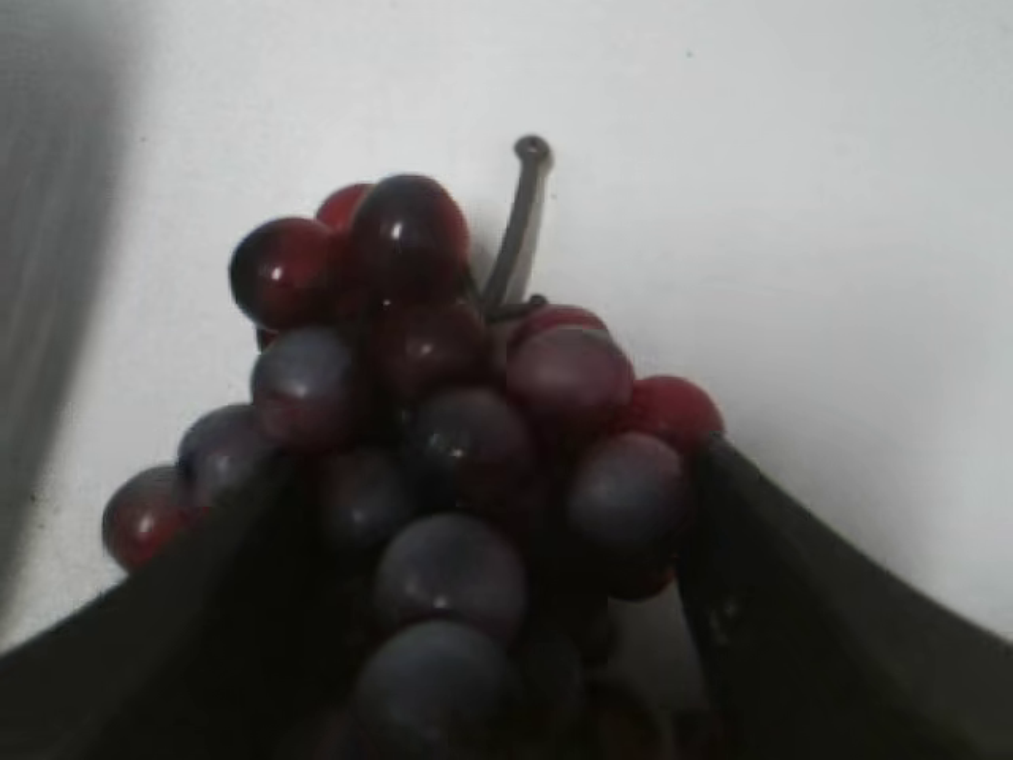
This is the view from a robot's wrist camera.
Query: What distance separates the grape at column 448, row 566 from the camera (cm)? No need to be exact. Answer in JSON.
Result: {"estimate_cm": 10}
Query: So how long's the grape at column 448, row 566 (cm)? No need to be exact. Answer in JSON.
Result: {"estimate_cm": 2}
